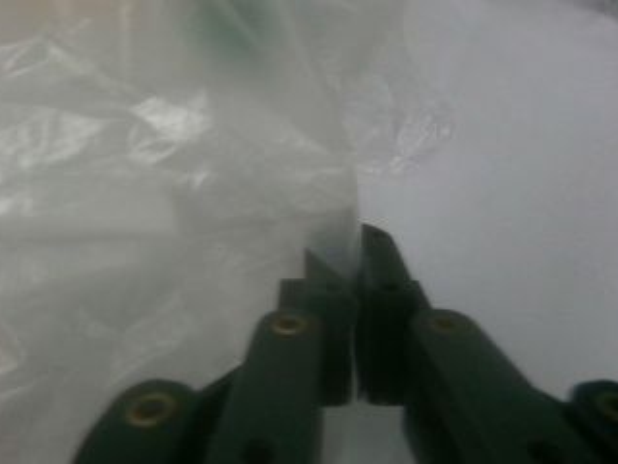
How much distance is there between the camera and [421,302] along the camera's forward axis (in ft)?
0.258

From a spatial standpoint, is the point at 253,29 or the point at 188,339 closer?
the point at 188,339

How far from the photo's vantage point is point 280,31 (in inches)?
6.24

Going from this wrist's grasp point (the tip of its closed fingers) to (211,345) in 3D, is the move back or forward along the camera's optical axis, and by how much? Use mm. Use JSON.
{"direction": "back", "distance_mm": 20}

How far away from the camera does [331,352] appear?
0.078m

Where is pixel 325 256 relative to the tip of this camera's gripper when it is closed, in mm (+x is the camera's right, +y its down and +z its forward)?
(-4, -2, -15)

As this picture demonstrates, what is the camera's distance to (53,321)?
3.69 inches

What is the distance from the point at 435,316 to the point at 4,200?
0.362ft

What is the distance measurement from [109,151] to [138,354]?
0.208ft

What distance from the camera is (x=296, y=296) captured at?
0.274 ft

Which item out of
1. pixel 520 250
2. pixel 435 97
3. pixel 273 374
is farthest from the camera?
pixel 435 97

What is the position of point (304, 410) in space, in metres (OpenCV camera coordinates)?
(-0.001, 0.023, 0.053)

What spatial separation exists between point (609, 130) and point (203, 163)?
139mm

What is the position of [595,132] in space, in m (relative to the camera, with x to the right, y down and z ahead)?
(0.100, -0.035, 0.146)

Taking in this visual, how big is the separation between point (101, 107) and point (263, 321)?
0.102 meters

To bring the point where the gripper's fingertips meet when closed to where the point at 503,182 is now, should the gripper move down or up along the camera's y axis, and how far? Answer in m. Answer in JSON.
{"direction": "up", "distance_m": 0.023}

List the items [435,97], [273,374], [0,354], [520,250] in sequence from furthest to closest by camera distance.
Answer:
[435,97]
[520,250]
[0,354]
[273,374]

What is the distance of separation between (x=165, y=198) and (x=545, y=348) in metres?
0.110

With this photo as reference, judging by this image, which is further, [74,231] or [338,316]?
[74,231]

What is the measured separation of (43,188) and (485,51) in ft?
0.520

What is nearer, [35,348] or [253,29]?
[35,348]

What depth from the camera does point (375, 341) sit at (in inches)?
3.09

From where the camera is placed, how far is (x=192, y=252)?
105 mm

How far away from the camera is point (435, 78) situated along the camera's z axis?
0.152 metres

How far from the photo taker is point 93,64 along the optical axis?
0.146 metres

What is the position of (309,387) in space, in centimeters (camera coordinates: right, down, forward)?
(0.0, 2.1, 5.7)

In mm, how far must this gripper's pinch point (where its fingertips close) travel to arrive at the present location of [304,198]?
20
